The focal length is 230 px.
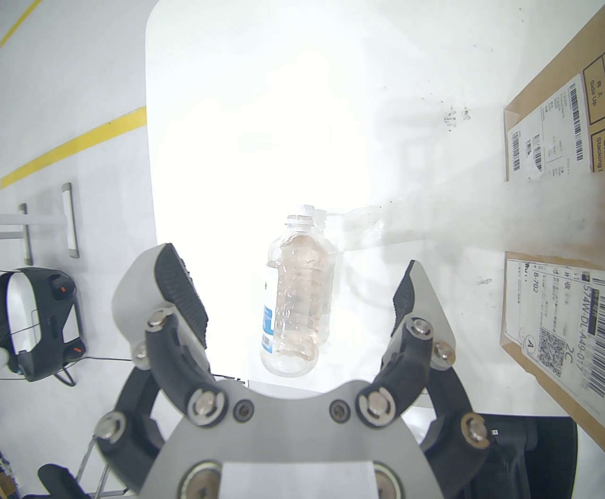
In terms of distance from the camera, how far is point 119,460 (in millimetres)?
59

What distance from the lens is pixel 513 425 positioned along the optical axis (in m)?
0.511

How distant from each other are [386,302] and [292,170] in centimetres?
19.0

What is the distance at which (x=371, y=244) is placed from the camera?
253mm

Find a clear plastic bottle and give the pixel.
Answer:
[295, 307]

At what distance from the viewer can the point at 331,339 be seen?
10.97 inches

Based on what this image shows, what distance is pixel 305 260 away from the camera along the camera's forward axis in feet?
0.915

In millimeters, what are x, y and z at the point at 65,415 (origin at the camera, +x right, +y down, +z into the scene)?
(-1837, 1312, 1614)

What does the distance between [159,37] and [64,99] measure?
1780 mm

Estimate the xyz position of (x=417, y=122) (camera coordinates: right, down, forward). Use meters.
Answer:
(0.128, -0.134, 0.227)

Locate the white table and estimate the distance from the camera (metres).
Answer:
(283, 94), 0.268 metres

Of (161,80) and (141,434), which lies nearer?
(141,434)

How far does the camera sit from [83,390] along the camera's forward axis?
148.8 cm

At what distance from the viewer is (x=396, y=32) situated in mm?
223

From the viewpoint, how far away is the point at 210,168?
309mm

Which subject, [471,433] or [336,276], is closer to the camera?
[471,433]

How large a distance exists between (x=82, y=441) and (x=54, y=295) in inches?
50.02

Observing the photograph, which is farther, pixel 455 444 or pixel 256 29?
pixel 256 29

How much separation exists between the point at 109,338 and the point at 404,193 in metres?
1.790
